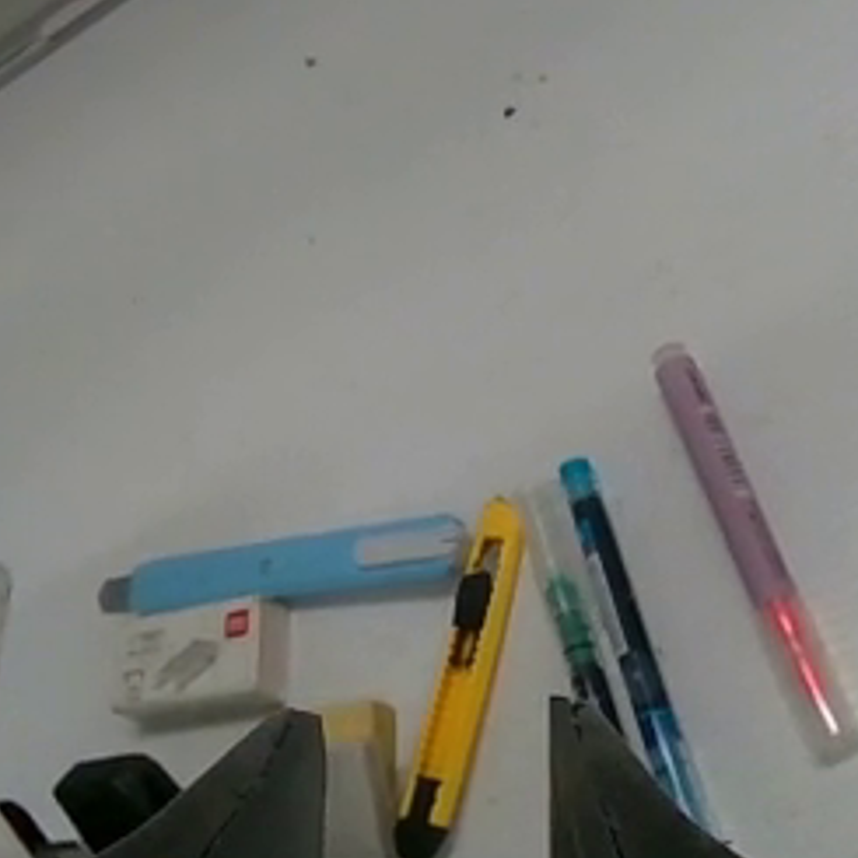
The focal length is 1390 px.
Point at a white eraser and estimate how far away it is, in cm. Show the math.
Pixel: (215, 660)
Edges: (196, 610), (203, 718)
Size in pixels = √((203 − 196)² + (718 − 610)²) = 108 px
Real size ≈ 3.3 cm
Depth = focal length × real size ÷ size in pixels = 1390 × 3.3 ÷ 108 = 42.5 cm
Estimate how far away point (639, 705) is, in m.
0.351
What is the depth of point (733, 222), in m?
0.389
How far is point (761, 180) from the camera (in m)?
0.389
